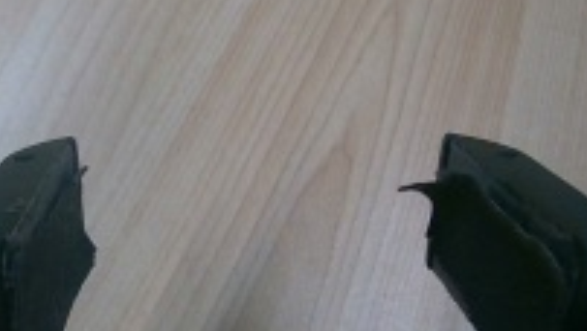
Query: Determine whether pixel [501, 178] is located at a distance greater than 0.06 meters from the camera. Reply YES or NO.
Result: YES
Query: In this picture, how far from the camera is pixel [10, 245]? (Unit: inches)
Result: 3 inches
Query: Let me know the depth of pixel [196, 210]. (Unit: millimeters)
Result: 148 millimeters
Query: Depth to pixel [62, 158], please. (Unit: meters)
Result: 0.09 meters
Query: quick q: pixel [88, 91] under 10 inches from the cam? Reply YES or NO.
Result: YES
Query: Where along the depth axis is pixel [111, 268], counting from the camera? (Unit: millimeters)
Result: 137 millimeters
